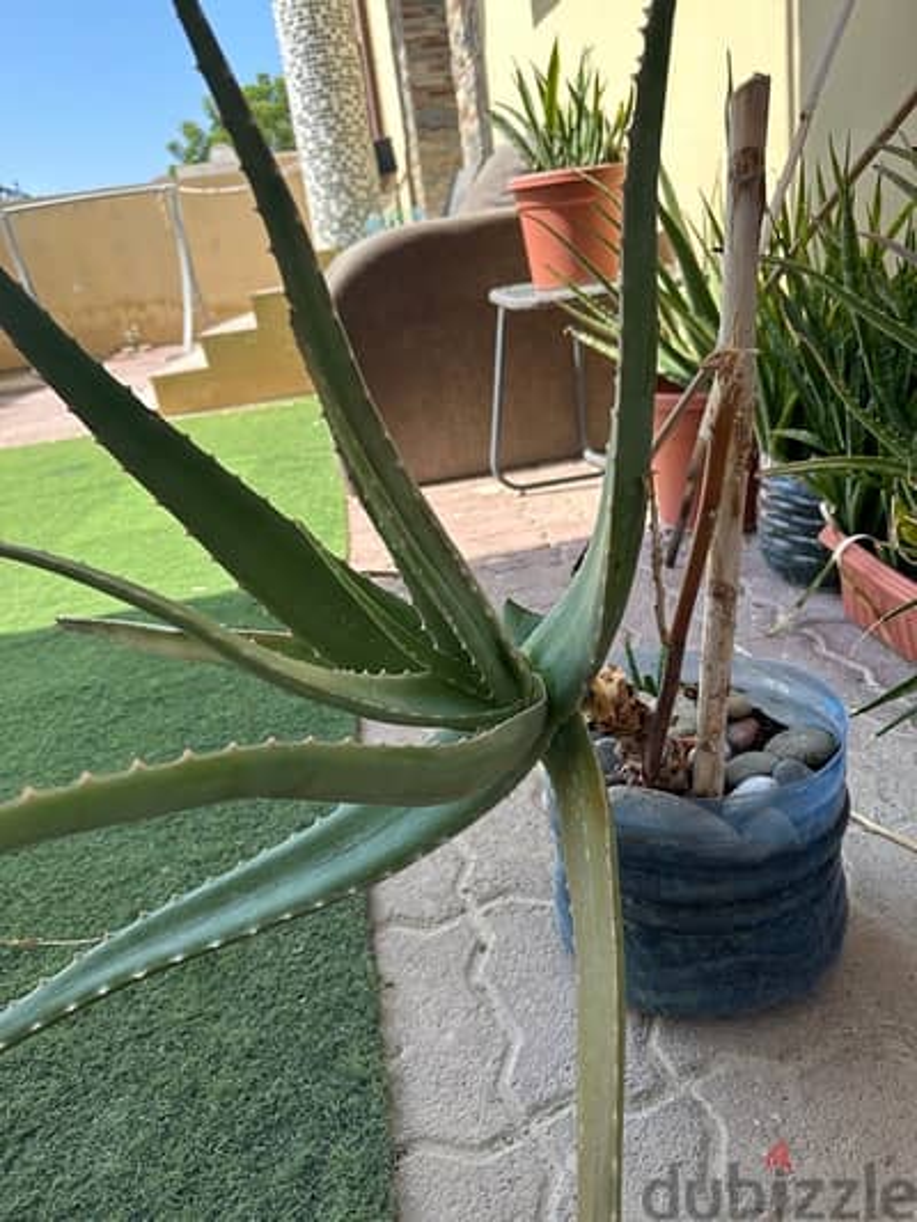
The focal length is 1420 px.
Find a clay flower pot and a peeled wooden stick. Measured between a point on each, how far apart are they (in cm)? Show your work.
Clay flower pot: at (569, 223), depth ≈ 281.2 cm
Peeled wooden stick: at (743, 420), depth ≈ 111.3 cm
Offset across the image ≈ 61.9 cm
Depth offset = 281.2 - 111.3 = 169.9 cm
Straight-line distance = √(offset across the image² + depth offset²) = √(61.9² + 169.9²) = 180.8 cm
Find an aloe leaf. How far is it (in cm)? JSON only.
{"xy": [592, 966], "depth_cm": 93.8}
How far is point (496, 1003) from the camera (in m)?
1.459
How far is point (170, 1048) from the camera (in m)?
1.432
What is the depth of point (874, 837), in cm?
163.8
